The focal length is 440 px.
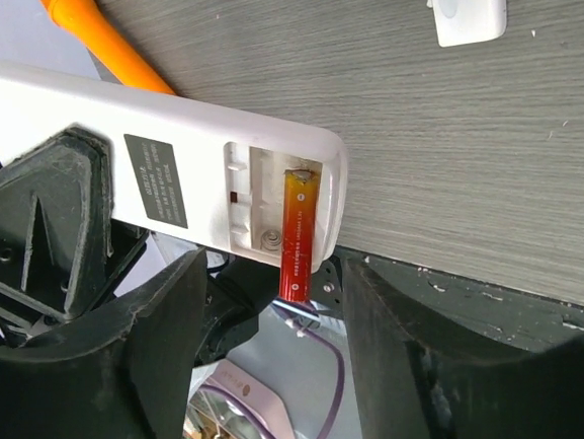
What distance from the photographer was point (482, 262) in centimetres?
31.6

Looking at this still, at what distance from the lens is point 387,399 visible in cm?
8.1

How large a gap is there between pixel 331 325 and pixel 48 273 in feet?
1.217

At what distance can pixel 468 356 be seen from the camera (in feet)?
0.219

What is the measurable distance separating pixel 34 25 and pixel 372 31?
0.481 m

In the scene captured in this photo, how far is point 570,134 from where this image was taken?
0.761ft

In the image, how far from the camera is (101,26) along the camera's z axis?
44.0 cm

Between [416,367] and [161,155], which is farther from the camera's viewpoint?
[161,155]

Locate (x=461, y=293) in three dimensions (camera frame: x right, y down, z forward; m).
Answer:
(0.133, 0.058, 0.346)

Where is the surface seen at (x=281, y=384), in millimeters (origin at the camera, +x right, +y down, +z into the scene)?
(-17, 268, 713)

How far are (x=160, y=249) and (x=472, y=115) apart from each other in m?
0.599

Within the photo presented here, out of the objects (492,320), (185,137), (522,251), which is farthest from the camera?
(492,320)

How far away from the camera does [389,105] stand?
0.295 meters

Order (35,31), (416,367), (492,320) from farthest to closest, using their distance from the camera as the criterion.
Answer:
(35,31) > (492,320) > (416,367)

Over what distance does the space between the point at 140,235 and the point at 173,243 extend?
0.494 metres

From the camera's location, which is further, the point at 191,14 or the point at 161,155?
the point at 191,14

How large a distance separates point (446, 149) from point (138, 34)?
1.108 feet

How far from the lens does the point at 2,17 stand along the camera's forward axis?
1.696ft

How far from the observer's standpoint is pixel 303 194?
0.129 metres

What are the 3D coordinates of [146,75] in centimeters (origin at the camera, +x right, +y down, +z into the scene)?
(-14.8, -14.6, 43.7)

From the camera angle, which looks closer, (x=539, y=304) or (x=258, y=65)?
(x=539, y=304)

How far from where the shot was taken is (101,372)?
2.30 inches

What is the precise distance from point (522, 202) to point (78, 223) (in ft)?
0.813
